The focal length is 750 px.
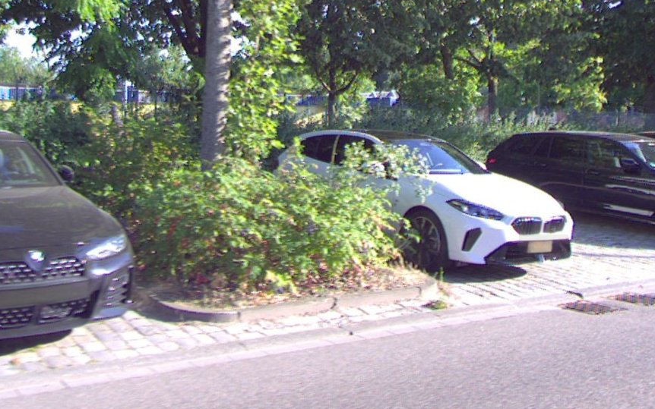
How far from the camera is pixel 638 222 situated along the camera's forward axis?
12698 millimetres

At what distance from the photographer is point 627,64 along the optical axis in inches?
1050

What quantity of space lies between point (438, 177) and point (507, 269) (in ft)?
3.98

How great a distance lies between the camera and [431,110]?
19.0 meters

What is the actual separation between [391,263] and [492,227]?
1.11 m

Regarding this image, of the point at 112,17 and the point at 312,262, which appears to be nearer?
the point at 312,262

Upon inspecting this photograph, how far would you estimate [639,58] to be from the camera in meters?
26.2

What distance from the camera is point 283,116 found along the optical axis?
15.0 metres

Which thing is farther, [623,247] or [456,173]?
[623,247]

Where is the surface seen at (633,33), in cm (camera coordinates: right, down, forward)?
(1008, -556, 2620)

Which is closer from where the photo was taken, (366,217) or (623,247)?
(366,217)

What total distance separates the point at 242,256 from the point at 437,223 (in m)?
2.21

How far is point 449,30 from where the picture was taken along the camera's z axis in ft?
66.7

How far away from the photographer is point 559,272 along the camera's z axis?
29.0ft

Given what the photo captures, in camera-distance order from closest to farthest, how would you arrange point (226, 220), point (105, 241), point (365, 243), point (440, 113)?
point (105, 241)
point (226, 220)
point (365, 243)
point (440, 113)

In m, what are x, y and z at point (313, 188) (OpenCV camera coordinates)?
(-0.18, -0.17, 8.50)

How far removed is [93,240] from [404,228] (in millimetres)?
3730

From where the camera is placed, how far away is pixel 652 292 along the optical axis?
8.26m

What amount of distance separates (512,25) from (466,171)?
530 inches

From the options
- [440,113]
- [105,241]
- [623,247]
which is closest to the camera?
[105,241]

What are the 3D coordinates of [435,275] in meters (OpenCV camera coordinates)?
(1.08, 0.69, 8.11)

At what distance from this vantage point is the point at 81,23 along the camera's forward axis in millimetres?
13190

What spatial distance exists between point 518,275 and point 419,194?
6.01 ft
